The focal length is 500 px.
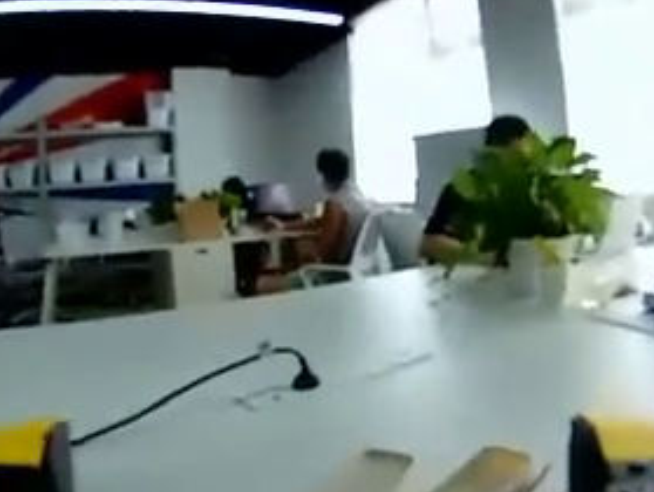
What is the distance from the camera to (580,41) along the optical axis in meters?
2.383

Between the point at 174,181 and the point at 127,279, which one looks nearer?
the point at 127,279

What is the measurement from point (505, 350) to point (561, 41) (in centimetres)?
245.5

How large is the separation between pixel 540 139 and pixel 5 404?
3.845 ft

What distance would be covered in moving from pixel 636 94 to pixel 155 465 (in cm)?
271.0

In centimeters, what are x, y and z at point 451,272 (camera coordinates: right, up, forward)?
(36.0, -8.1, 139.6)

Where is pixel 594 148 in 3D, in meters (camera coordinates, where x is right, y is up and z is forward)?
(1.512, 0.524, 2.442)

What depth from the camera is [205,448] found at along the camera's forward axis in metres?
0.473

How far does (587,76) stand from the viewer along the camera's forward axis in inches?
94.33

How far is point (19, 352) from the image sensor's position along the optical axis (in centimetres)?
76.7

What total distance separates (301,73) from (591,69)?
3.265m

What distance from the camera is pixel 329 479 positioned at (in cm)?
41.1

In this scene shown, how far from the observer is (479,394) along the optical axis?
0.565 metres

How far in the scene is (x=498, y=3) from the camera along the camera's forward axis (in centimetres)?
275.4

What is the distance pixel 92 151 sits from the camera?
174.23 inches

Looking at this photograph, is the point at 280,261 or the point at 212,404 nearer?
the point at 212,404

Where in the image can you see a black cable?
[169, 397]

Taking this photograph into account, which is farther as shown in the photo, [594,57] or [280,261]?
[280,261]
